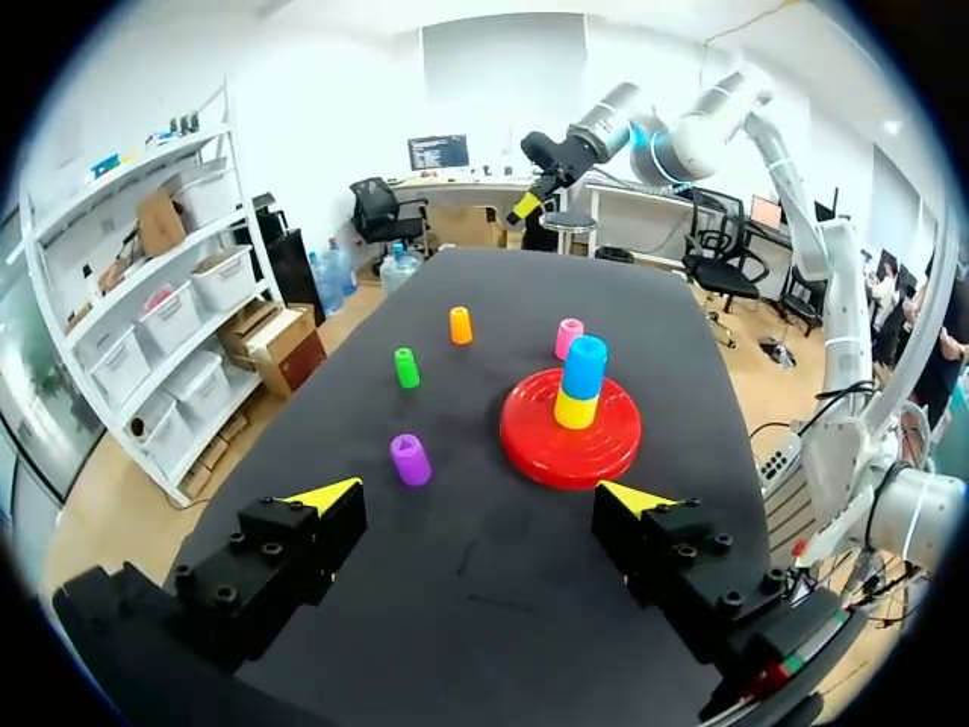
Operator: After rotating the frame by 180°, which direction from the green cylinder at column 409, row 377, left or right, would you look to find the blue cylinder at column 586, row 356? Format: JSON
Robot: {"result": "left"}
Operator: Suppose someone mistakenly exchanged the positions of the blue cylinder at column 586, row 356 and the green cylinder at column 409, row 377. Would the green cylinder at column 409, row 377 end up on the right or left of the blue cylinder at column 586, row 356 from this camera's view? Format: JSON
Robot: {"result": "right"}
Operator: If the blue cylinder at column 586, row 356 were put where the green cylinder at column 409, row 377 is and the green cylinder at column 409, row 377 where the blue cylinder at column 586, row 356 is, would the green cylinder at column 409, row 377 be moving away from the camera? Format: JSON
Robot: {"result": "no"}
